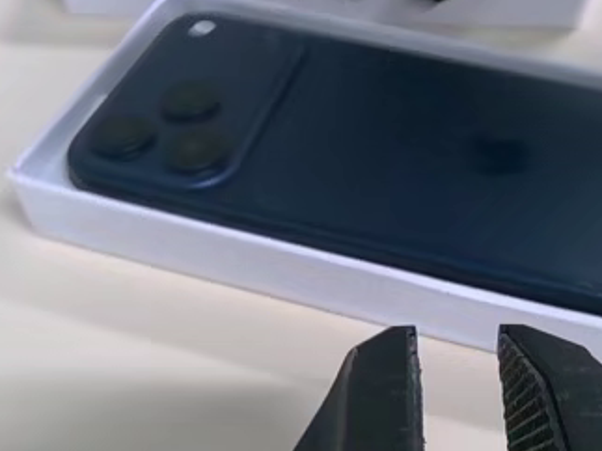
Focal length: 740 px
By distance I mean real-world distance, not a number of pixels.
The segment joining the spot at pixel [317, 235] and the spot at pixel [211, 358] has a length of 3.6 cm.
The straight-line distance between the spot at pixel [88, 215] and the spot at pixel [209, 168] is 3.0 cm.
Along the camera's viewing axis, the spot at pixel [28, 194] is 18.1 cm out.
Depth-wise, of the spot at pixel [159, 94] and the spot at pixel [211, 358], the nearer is the spot at pixel [211, 358].
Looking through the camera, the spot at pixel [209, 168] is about 17.5 cm away.
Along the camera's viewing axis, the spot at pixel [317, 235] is 16.3 cm out.
